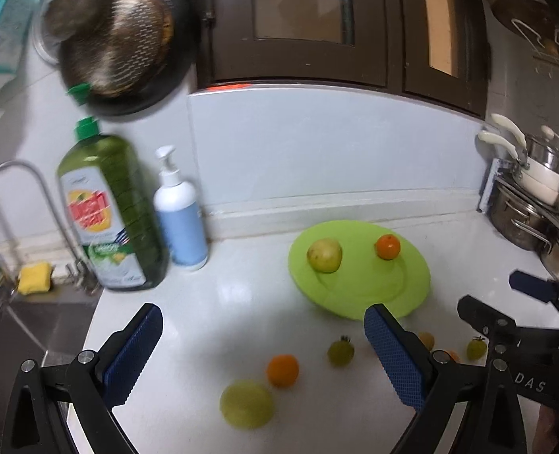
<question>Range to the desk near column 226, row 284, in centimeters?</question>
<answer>It's 33.6 cm away.</answer>
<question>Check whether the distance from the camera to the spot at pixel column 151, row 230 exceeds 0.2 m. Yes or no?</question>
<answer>Yes</answer>
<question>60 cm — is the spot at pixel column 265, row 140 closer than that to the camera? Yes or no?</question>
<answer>Yes</answer>
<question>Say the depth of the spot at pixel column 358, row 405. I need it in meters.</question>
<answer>The spot at pixel column 358, row 405 sits about 0.189 m away.</answer>
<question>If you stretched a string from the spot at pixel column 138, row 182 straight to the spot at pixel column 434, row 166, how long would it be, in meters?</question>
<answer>roughly 0.561 m</answer>
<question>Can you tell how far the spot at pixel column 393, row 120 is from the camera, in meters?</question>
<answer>Around 0.382 m.</answer>
